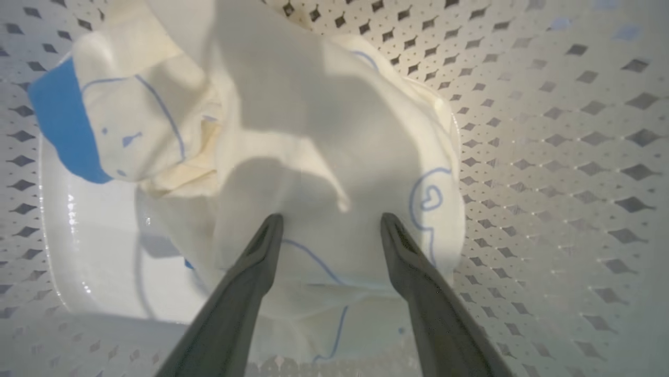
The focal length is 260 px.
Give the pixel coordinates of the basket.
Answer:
(549, 156)

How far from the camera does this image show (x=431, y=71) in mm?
136

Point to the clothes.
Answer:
[324,130]
